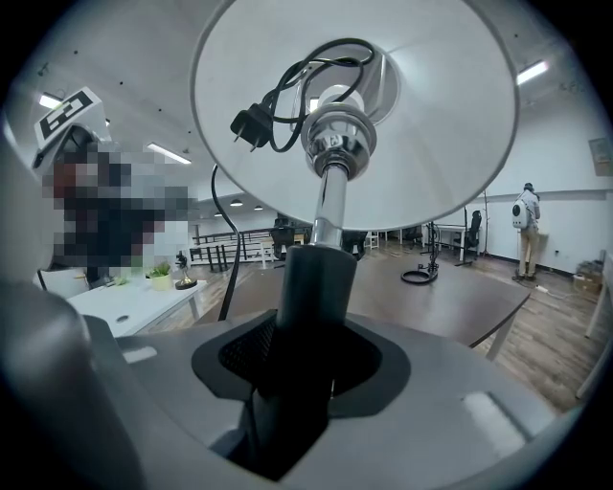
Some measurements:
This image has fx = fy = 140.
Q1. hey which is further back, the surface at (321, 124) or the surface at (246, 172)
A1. surface at (246, 172)

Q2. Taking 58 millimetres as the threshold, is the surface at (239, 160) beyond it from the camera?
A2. Yes

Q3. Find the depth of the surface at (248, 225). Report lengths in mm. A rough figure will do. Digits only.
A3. 4367

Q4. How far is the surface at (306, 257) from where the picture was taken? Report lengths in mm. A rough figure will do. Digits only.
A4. 74

